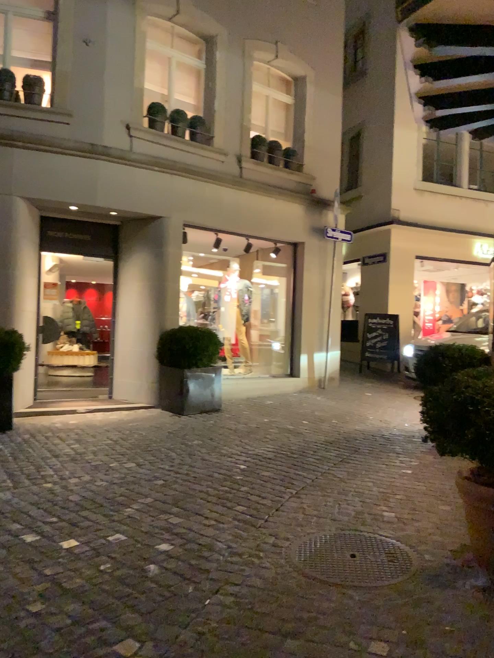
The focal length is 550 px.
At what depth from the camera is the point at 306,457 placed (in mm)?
4840

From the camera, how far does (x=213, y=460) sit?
15.5 feet

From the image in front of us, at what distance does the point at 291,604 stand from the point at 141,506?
1.45 m

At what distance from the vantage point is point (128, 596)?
8.22 feet

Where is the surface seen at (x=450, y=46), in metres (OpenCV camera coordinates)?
(1.28, -1.72, 3.41)

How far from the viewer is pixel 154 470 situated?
4.39 metres

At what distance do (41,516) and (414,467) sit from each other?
2.89 m

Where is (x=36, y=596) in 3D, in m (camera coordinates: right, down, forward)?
(-0.95, 1.24, 2.47)

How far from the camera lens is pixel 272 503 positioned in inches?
146

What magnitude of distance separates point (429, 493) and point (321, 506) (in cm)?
85

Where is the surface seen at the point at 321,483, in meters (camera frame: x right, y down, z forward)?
(0.57, 1.23, 4.15)

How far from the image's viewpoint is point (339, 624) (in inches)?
90.3

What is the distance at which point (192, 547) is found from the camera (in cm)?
301

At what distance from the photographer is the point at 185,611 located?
2395 millimetres

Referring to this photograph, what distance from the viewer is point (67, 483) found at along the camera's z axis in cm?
401
